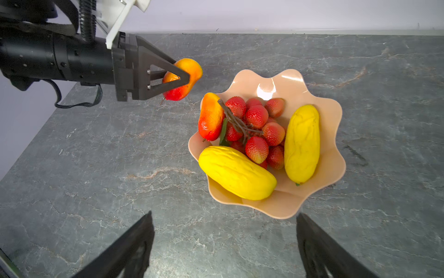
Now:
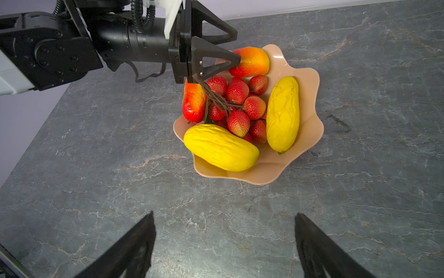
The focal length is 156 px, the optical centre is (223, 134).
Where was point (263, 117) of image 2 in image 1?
[281, 144]
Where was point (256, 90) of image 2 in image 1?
[273, 113]
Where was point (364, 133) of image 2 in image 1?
[381, 169]
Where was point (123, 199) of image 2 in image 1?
[129, 210]
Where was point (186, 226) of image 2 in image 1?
[193, 246]
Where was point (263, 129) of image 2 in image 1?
[280, 156]
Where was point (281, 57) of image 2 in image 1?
[301, 83]
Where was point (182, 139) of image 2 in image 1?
[196, 157]
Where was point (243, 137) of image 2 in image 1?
[260, 164]
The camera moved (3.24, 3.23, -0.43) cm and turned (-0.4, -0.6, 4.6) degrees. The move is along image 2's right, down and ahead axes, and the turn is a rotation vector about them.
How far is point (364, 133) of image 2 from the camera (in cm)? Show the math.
Match in image 1: (381, 169)
Lens distortion: small
Corrected for the turn = (381, 169) rotated by (0.4, 0.6, -4.6) degrees = (386, 155)
Shift in x = 386 - 364 = 22 px
Pixels from centre = 386 - 223 = 163 px
Depth = (focal length * move right - pixels from centre * move ahead) / shift = (156 * 3.24 - 163 * (-0.43)) / 22 = (505.44 - (-70.09)) / 22 = 575.53 / 22 = 26.2 cm
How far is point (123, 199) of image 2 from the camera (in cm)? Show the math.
Match in image 1: (129, 210)
Lens distortion: small, but non-square pixels can throw off triangulation
Estimated depth ~ 33.8 cm
